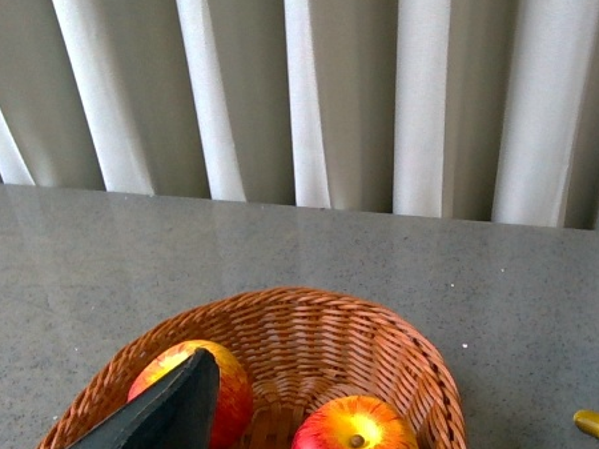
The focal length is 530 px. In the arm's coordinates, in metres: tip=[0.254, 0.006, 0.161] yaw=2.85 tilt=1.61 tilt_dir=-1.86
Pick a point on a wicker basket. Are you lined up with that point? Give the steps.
Wicker basket: pixel (310, 345)
Where the gripper would land if it went straight down: below the picture
Gap right in the picture ≈ -0.056 m
Gap up in the picture ≈ 0.259 m
Picture right, in the arm's axes = (cos(yaw), sin(yaw)) = (cos(2.85), sin(2.85)) = (-0.958, 0.287)
Picture up, in the arm's axes = (-sin(yaw), cos(yaw)) = (-0.287, -0.958)
Move = gap right × picture right + gap up × picture up = -0.056 × (-0.958, 0.287) + 0.259 × (-0.287, -0.958) = (-0.021, -0.264) m
Target = tip + move = (0.254, 0.006) + (-0.021, -0.264) = (0.233, -0.258) m
Length of the move = √((-0.021)² + (-0.264)²) = 0.265 m
Lined up (within 0.02 m)? 0.265 ≥ 0.02, so no
